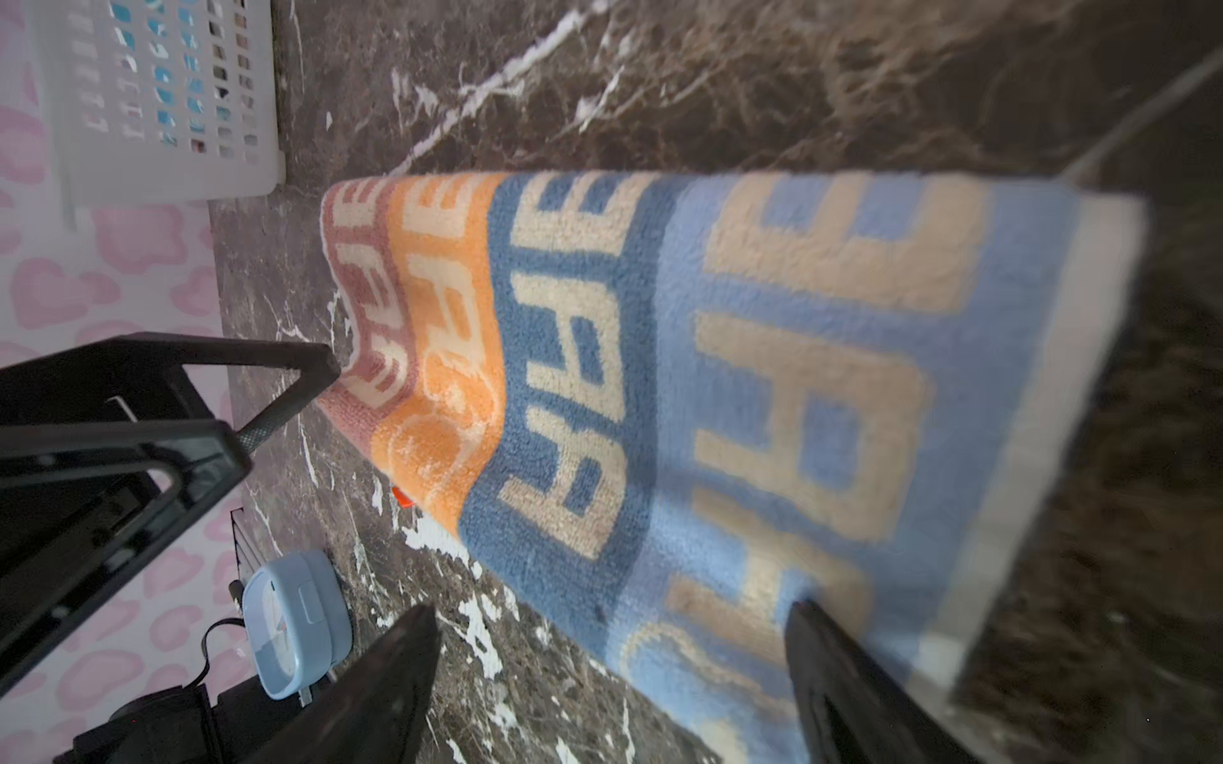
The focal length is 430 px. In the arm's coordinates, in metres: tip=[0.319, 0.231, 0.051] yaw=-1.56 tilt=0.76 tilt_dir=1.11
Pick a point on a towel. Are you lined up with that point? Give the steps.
Towel: at (723, 396)
Spot straight below the gripper: (660, 580)
Error right in the picture ~ 0.017 m
Error up in the picture ~ 0.048 m
Picture right, in the arm's axes = (cos(yaw), sin(yaw)) = (cos(-1.56), sin(-1.56)) = (0.011, -1.000)
Picture up, in the arm's axes = (-sin(yaw), cos(yaw)) = (1.000, 0.011)
Move = error right * picture right + error up * picture up = 0.017 * (0.011, -1.000) + 0.048 * (1.000, 0.011) = (0.048, -0.016) m
New position = tip + move = (0.319, 0.231) + (0.048, -0.016) = (0.367, 0.215) m
Distance to move = sqrt(0.048**2 + (-0.016)**2) = 0.051 m
Lined up (within 0.02 m)? 0.051 >= 0.02, so no
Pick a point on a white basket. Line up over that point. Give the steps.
White basket: at (155, 72)
Spot straight below the gripper: (660, 580)
Error right in the picture ~ -0.301 m
Error up in the picture ~ 0.187 m
Picture right, in the arm's axes = (cos(yaw), sin(yaw)) = (cos(-1.56), sin(-1.56)) = (0.011, -1.000)
Picture up, in the arm's axes = (-sin(yaw), cos(yaw)) = (1.000, 0.011)
Move = error right * picture right + error up * picture up = -0.301 * (0.011, -1.000) + 0.187 * (1.000, 0.011) = (0.184, 0.303) m
New position = tip + move = (0.319, 0.231) + (0.184, 0.303) = (0.503, 0.534) m
Distance to move = sqrt(0.184**2 + 0.303**2) = 0.354 m
Lined up before the move (within 0.02 m)? 0.354 >= 0.02, so no
